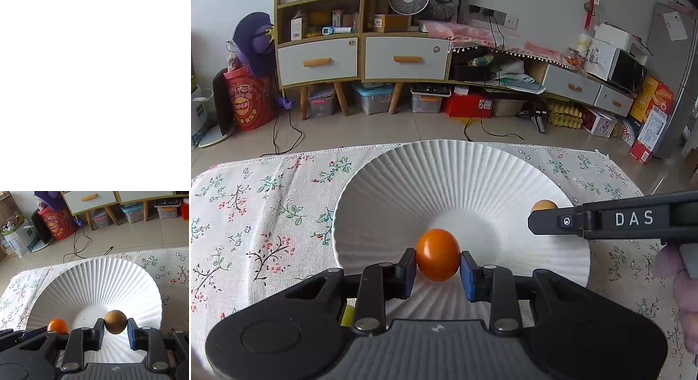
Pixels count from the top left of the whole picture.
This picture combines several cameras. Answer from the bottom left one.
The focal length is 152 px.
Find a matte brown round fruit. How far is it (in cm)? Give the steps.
Pixel: (115, 321)
Endpoints: (106, 313), (123, 330)
Size in the image = sqrt((123 - 106)^2 + (330 - 313)^2) = 24 px
Actual size: about 2.2 cm
Distance from the camera = focal length * actual size / size in the image = 152 * 2.2 / 24 = 13.9 cm
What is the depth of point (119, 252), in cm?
89.4
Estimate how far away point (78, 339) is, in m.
0.080
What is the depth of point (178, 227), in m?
0.885
